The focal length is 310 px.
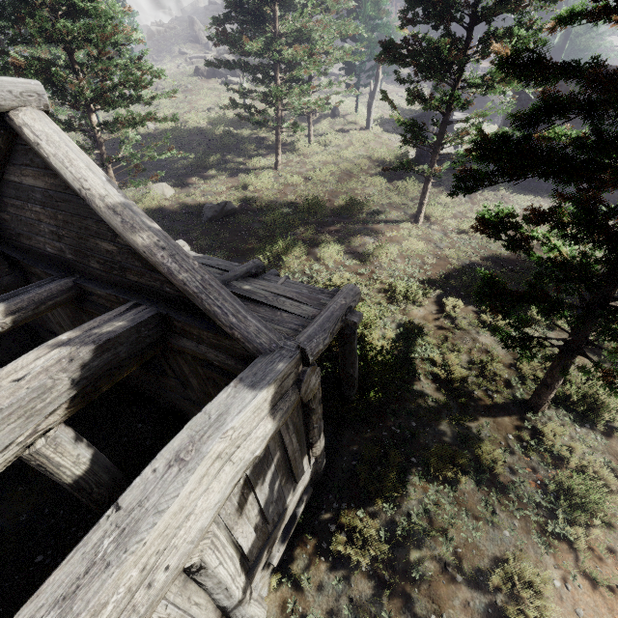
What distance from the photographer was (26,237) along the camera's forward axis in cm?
584

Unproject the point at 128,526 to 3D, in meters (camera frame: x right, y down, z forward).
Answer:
(-1.36, 1.65, 2.34)

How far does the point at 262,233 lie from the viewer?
14.4 m

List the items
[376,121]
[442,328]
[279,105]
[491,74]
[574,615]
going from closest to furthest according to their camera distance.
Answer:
[574,615]
[442,328]
[491,74]
[279,105]
[376,121]

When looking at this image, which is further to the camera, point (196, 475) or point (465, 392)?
point (465, 392)

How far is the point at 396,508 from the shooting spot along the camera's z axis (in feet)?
20.2

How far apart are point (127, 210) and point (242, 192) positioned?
14597 mm

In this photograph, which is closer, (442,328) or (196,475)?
(196,475)

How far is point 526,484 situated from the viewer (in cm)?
649

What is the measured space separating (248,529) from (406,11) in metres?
16.2

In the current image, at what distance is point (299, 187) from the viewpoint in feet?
60.2

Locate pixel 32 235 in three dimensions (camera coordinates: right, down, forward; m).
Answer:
(-5.10, -1.36, 5.70)

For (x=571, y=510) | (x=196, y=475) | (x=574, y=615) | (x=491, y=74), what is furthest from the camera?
(x=491, y=74)

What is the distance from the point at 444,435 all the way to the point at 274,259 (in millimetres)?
8821

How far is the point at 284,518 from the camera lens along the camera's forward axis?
5.05m

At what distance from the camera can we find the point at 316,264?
12453 mm

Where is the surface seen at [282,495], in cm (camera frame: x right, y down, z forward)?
(-42, 293, 484)

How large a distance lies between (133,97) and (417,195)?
14.7 metres

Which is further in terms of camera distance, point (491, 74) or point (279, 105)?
point (279, 105)

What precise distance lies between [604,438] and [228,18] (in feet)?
70.3

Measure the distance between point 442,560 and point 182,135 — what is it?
1158 inches

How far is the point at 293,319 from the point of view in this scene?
198 inches

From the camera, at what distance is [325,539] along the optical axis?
5.92 m
